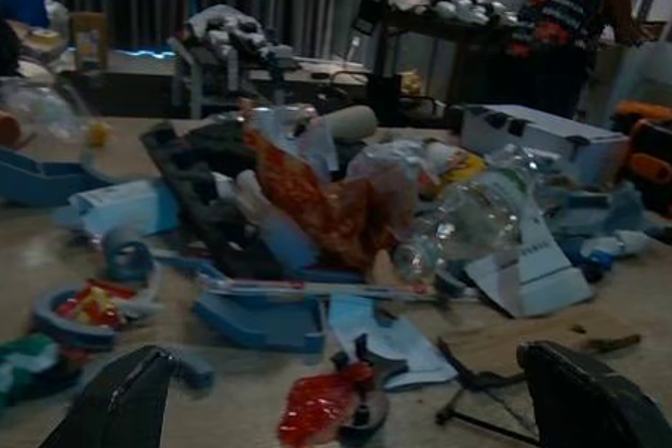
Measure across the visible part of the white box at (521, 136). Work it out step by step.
Physical span ≈ 20.0 cm
Endpoints: (463, 120), (619, 163)
Span in the image = sqrt((619 - 463)^2 + (163 - 120)^2) = 162 px
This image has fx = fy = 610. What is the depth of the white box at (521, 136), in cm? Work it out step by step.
Depth = focal length * physical span / span in the image = 610 * 20.0 / 162 = 75.3 cm
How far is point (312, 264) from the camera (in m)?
0.439
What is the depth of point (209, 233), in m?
0.437
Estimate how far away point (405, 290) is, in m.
0.439
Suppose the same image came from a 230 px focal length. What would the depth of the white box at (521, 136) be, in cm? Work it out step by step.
Depth = focal length * physical span / span in the image = 230 * 20.0 / 162 = 28.4 cm
